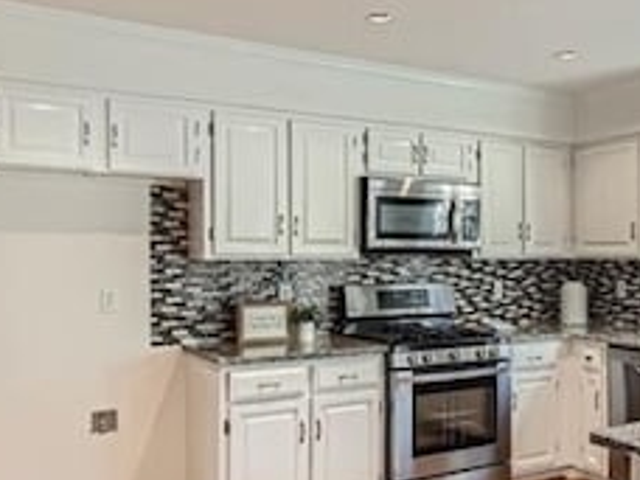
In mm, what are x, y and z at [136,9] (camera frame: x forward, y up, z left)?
(3581, 985, 749)

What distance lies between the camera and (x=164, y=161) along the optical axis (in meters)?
3.90

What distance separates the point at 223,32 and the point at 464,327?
2.12 m

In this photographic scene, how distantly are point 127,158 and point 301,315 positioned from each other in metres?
1.17

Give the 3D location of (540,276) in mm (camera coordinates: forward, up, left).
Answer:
(5204, -253, -1538)

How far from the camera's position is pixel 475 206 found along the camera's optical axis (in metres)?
4.67

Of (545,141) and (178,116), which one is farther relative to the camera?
(545,141)

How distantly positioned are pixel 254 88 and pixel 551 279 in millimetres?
2466

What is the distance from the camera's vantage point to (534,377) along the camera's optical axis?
4435 millimetres

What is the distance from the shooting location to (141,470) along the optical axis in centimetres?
411

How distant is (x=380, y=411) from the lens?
3.99m

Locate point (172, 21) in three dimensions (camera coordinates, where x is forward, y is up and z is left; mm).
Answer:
(3721, 982, 623)

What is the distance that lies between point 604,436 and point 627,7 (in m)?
2.07

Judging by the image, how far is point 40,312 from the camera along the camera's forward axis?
3964 mm

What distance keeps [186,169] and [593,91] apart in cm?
260

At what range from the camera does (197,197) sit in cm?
412

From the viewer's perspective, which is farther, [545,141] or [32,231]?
[545,141]

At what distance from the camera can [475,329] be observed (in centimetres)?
448

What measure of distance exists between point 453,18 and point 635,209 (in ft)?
6.09

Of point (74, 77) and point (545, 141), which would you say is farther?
point (545, 141)

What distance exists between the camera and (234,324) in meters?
4.32
